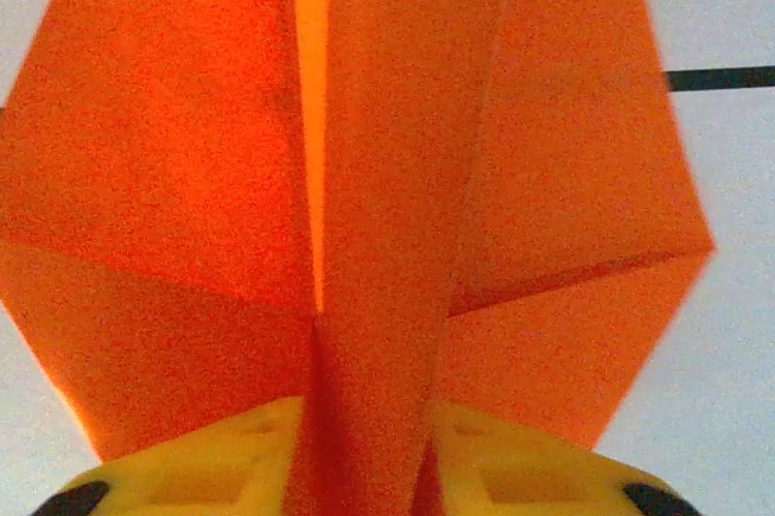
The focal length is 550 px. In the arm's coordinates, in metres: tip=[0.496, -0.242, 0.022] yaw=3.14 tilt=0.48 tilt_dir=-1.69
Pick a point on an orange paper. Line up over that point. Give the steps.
Orange paper: pixel (335, 144)
Where the gripper would land: (364, 424)
Error right in the picture ≈ -0.005 m
Error up in the picture ≈ 0.048 m
Picture right, in the arm's axes = (cos(yaw), sin(yaw)) = (cos(3.14), sin(3.14)) = (-1.000, 0.002)
Picture up, in the arm's axes = (-sin(yaw), cos(yaw)) = (-0.002, -1.000)
Move = error right · picture right + error up · picture up = -0.005 · (-1.000, 0.002) + 0.048 · (-0.002, -1.000) = (0.005, -0.048) m
Target = tip + move = (0.496, -0.242) + (0.005, -0.048) = (0.501, -0.290) m
Length of the move = √(0.005² + (-0.048)²) = 0.048 m
Lined up already (within 0.02 m)? 0.048 ≥ 0.02, so no
